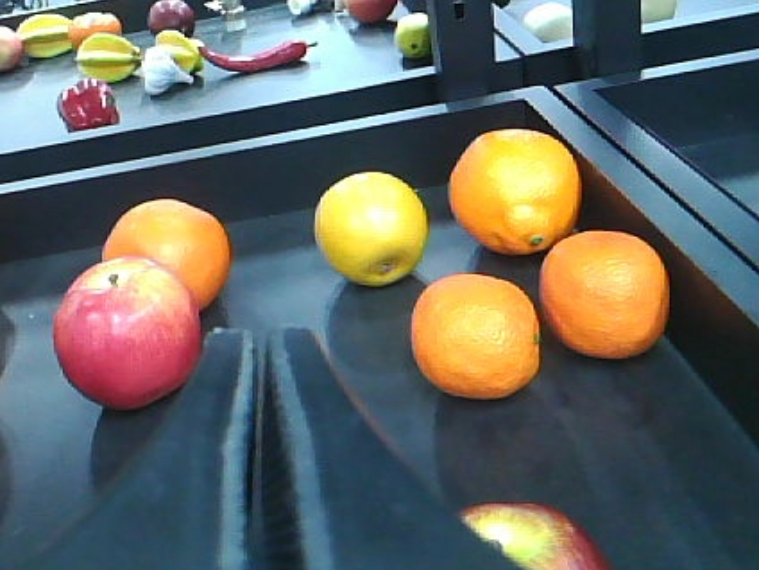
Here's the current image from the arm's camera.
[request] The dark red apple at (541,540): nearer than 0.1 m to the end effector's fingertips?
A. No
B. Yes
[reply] A
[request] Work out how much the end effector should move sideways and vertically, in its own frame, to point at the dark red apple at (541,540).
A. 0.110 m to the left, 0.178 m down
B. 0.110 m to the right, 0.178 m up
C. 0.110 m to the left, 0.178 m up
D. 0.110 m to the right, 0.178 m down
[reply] D
